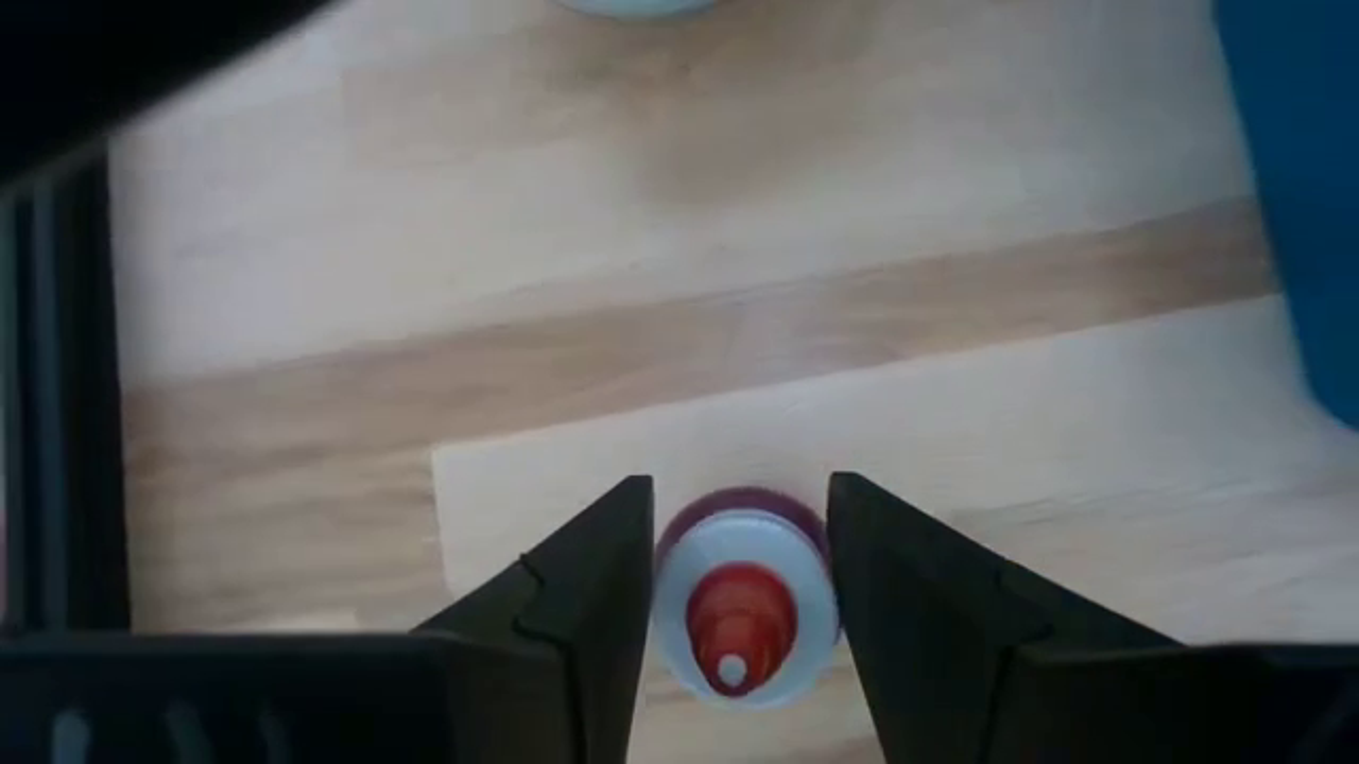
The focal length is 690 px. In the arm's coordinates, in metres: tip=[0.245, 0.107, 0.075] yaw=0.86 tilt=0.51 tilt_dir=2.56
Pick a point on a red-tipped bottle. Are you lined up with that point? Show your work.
Red-tipped bottle: pixel (740, 622)
Going straight down, the gripper lands at: (748, 508)
Gap right in the image ≈ -0.001 m
Gap up in the image ≈ -0.016 m
Image right, in the arm's axes = (cos(yaw), sin(yaw)) = (cos(0.86), sin(0.86)) = (0.652, 0.758)
Image up, in the arm's axes = (-sin(yaw), cos(yaw)) = (-0.758, 0.652)
Move = gap right · image right + gap up · image up = -0.001 · (0.652, 0.758) + (-0.016) · (-0.758, 0.652) = (0.011, -0.011) m
Goal = tip + move = (0.245, 0.107) + (0.011, -0.011) = (0.256, 0.096) m
Length of the move = √(0.011² + (-0.011)²) = 0.016 m
Lined up (within 0.02 m)? 0.016 < 0.02, so yes
